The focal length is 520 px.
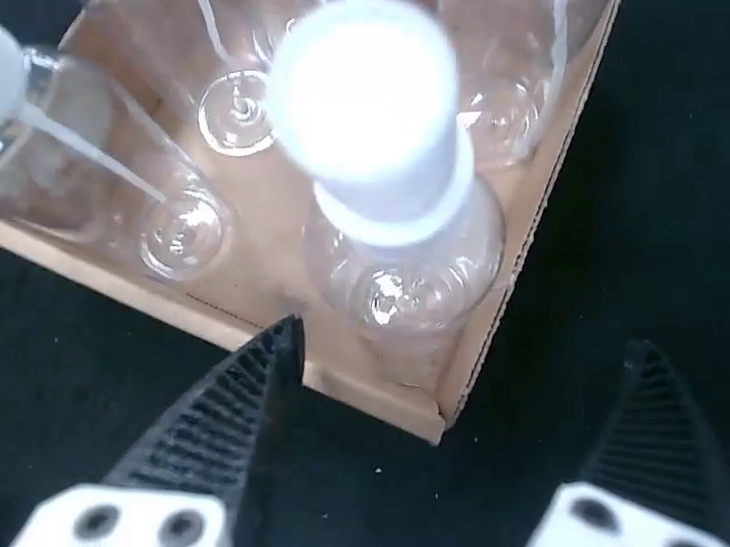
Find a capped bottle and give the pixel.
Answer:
(388,245)

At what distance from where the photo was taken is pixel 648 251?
18.5 cm

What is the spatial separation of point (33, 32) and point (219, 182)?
127 millimetres

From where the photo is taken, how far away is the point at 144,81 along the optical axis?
8.29 inches

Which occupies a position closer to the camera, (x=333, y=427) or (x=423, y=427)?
(x=423, y=427)

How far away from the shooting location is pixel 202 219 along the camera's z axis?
7.92 inches

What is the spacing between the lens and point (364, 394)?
131 millimetres

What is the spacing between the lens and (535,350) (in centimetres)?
18.0

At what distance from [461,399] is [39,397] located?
16.0cm

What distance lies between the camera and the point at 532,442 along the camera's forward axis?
173mm

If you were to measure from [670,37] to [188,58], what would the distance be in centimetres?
19.6

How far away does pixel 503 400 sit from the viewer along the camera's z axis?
177mm

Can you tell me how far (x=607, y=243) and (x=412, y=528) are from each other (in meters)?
0.120

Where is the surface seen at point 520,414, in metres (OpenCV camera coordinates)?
(0.055, 0.049, 0.175)

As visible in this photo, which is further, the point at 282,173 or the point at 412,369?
the point at 282,173

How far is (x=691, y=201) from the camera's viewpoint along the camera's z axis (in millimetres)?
188

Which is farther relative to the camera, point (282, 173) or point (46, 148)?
point (282, 173)

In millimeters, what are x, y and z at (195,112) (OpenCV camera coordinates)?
(-68, -65, 216)
